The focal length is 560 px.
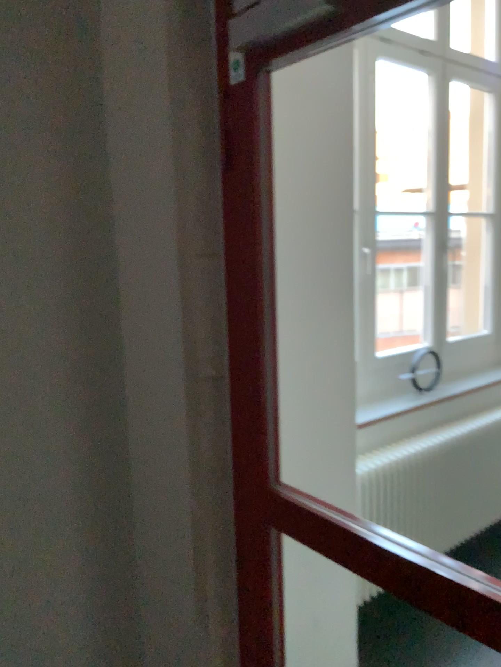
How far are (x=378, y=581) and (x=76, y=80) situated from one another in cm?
150

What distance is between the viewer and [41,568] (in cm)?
166

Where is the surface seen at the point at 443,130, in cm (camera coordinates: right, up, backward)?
(105, 106, -303)

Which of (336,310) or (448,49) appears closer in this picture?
(336,310)

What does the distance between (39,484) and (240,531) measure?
626 millimetres

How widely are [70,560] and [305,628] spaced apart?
2.63 ft

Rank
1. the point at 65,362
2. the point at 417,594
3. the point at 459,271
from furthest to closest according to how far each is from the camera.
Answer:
the point at 459,271, the point at 65,362, the point at 417,594

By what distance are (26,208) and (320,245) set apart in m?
0.87

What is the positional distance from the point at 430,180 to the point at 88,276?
2.12 meters

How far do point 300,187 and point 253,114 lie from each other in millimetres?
483

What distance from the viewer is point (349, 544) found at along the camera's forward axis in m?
1.13

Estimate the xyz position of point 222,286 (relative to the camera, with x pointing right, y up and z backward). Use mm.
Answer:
(-68, 98, -1387)

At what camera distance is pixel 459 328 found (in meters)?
3.79

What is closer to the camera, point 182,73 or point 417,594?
point 417,594

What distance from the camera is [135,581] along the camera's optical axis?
6.13 feet

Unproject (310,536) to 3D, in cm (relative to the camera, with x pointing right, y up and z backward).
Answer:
(14, -47, -125)

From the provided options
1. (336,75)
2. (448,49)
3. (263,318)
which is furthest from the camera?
(448,49)

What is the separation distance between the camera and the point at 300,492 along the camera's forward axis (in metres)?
1.32

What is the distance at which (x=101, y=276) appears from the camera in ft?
5.58

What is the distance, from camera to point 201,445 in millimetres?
1484

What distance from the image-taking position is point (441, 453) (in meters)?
2.67

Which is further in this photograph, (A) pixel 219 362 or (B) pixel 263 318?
(A) pixel 219 362

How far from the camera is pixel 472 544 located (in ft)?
9.53
